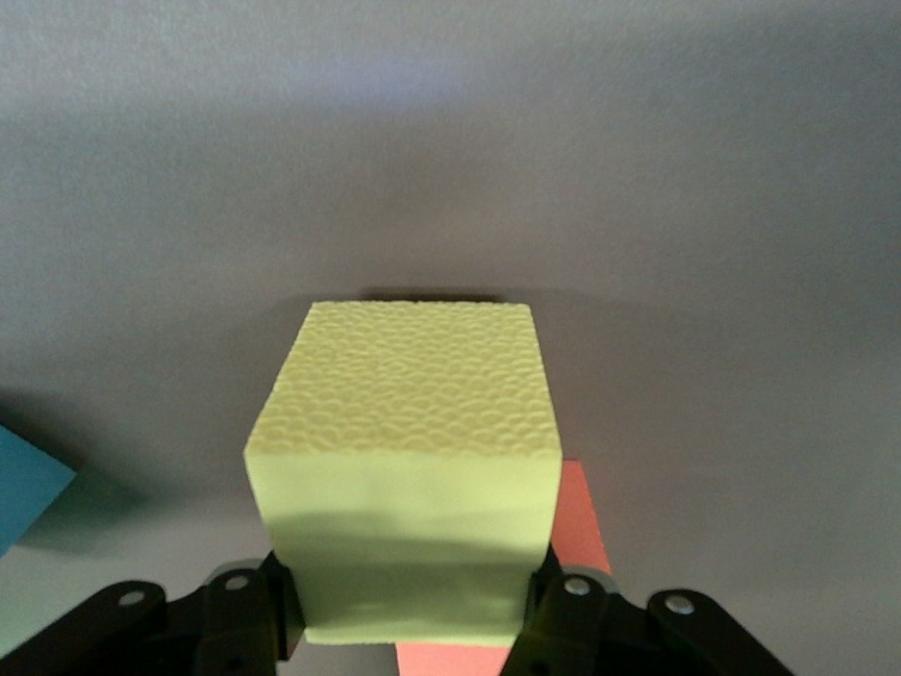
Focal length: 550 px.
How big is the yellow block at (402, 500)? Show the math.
Real span: about 8.3 cm
Endpoints: (401, 639), (404, 301)
Apparent span = sqrt((404 - 401)^2 + (639 - 301)^2) = 338 px
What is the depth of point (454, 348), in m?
0.128
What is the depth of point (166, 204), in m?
0.149
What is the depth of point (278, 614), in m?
0.121
